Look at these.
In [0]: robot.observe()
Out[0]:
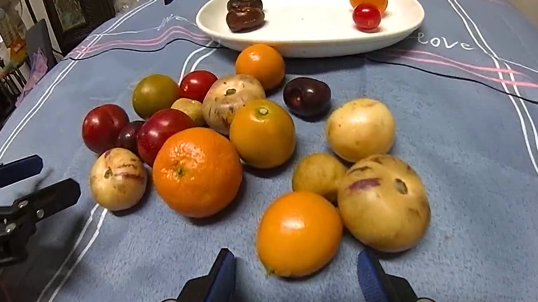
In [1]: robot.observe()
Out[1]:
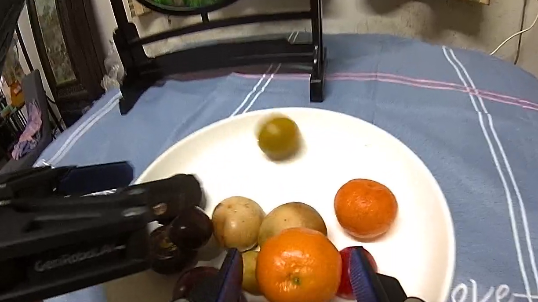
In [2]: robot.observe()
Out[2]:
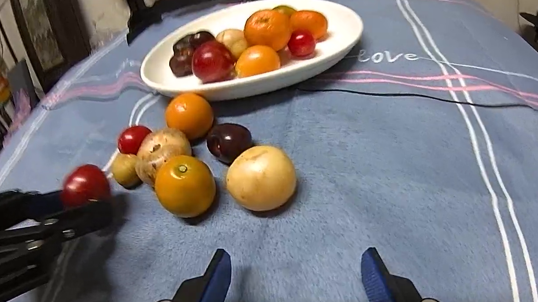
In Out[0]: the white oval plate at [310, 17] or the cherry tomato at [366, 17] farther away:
The white oval plate
